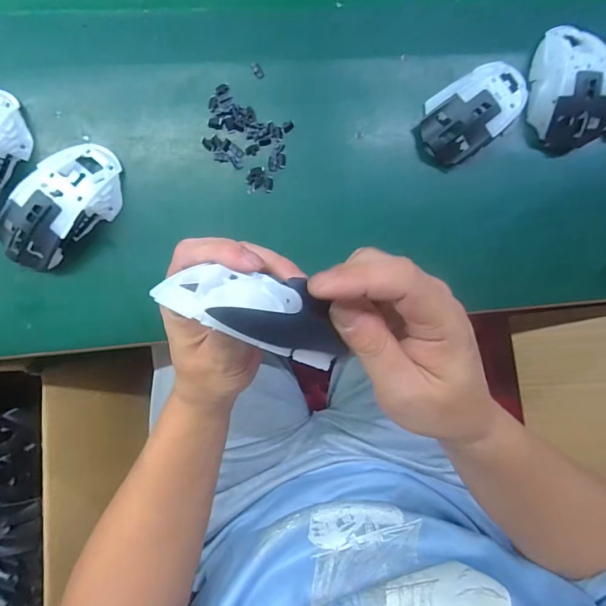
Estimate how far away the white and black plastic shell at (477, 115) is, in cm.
38.1
